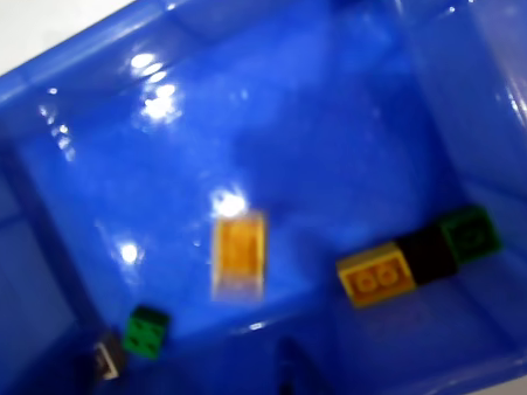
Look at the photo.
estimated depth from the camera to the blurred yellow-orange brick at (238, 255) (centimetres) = 20
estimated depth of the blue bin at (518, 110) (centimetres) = 11
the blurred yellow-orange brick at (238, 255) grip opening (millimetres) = 25
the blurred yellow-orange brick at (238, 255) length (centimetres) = 4
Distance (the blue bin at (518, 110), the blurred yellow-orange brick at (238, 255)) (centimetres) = 13
